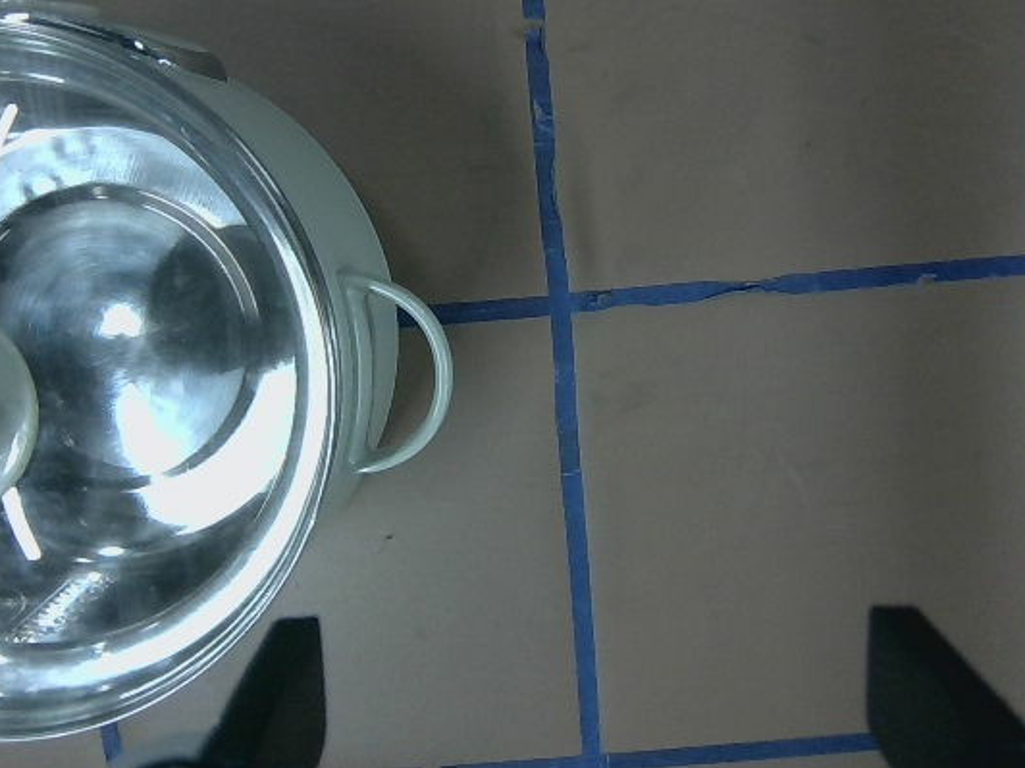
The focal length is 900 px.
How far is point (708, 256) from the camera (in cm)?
42.7
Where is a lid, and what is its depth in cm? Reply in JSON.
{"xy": [118, 360], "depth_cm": 39.8}
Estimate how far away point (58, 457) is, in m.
0.401
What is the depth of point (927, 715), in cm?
12.2
